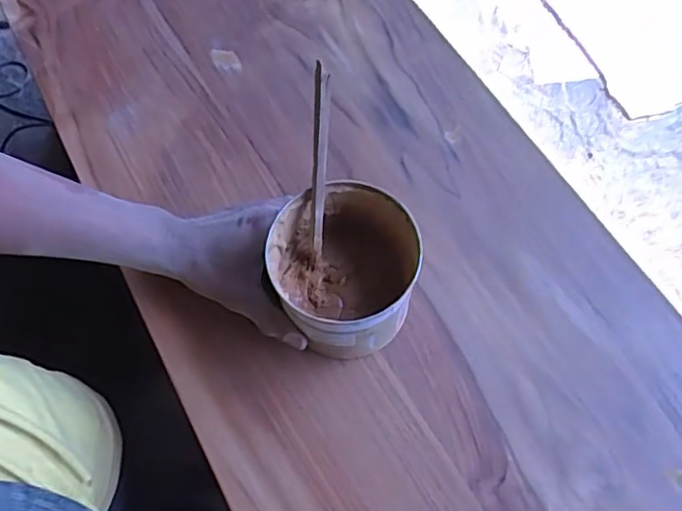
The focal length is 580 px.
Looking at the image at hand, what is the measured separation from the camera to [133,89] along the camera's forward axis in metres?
0.58

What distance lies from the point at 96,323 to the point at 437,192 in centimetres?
68.5

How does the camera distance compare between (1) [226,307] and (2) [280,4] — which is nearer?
(1) [226,307]

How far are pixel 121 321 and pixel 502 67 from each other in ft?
4.11

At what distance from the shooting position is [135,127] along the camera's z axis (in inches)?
22.31

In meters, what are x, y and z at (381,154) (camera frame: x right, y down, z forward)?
(0.039, -0.097, 0.551)

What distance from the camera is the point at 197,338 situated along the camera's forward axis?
0.48 metres

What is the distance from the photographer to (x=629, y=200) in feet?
5.01

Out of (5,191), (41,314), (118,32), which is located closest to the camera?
(5,191)

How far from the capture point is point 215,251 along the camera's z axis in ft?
1.47

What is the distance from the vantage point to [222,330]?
0.47m

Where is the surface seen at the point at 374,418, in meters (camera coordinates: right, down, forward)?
(0.026, 0.127, 0.450)

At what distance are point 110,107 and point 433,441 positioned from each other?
17.19 inches

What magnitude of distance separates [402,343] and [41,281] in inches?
27.29

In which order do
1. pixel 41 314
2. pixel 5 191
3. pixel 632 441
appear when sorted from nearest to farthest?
pixel 5 191 < pixel 632 441 < pixel 41 314

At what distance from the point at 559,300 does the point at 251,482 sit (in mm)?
293

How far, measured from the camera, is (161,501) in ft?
3.54

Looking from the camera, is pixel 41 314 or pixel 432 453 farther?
pixel 41 314

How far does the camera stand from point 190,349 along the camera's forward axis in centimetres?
47.6

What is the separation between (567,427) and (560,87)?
1.45 meters

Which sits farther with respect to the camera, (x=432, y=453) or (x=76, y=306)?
(x=76, y=306)

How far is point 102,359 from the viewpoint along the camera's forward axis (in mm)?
988

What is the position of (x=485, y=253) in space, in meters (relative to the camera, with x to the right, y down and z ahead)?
(0.126, -0.002, 0.502)
